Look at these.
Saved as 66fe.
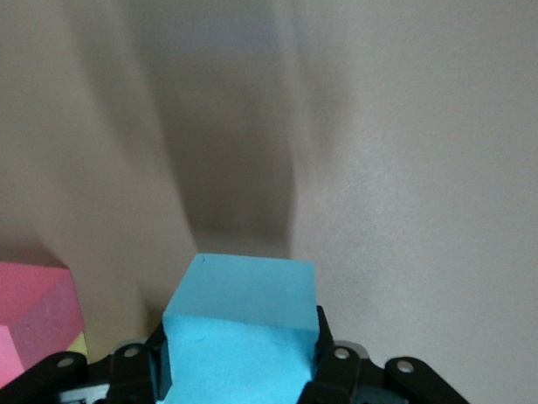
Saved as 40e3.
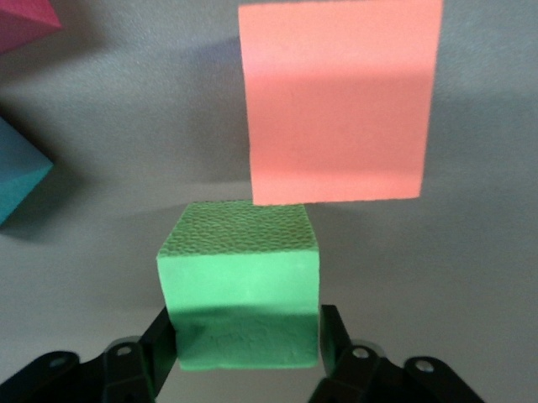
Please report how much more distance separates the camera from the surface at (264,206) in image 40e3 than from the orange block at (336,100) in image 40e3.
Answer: 6.3 cm
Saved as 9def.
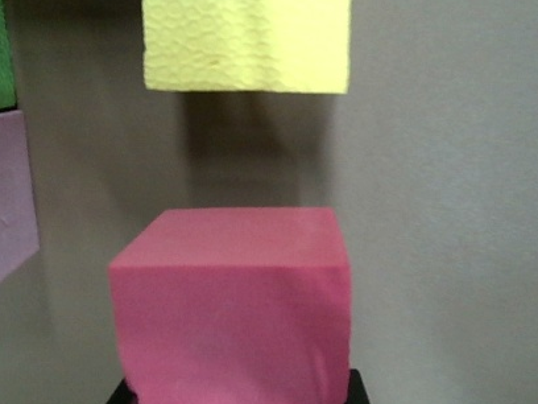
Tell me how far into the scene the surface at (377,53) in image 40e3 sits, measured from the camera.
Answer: 9.7 cm
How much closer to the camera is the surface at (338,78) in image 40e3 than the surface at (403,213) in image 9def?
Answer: 11.5 cm
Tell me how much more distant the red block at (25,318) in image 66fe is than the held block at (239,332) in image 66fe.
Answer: 9.3 cm
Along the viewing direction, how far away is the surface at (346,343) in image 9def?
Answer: 12.7 cm
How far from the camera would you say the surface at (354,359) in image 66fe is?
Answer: 11.2 cm
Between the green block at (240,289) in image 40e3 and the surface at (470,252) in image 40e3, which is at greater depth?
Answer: the surface at (470,252) in image 40e3
